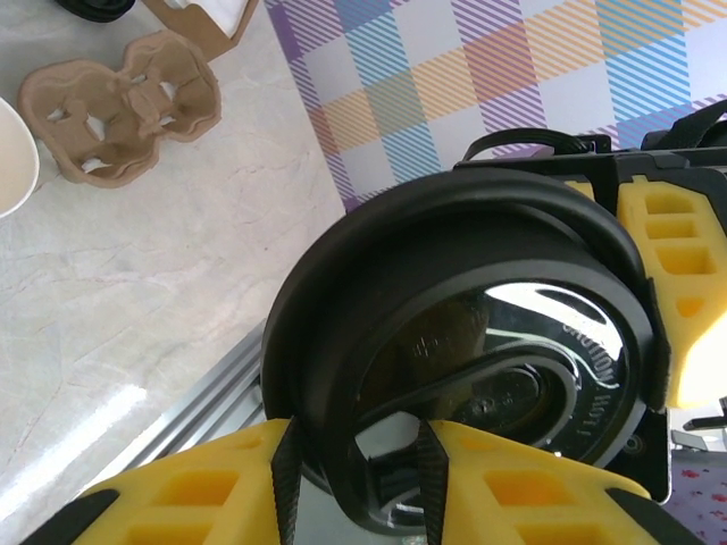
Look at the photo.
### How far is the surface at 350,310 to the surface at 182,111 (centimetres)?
approximately 51.0 centimetres

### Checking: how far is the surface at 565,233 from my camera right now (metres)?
approximately 0.083 metres

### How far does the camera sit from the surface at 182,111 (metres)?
approximately 0.506 metres

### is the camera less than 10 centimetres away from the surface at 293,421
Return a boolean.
true

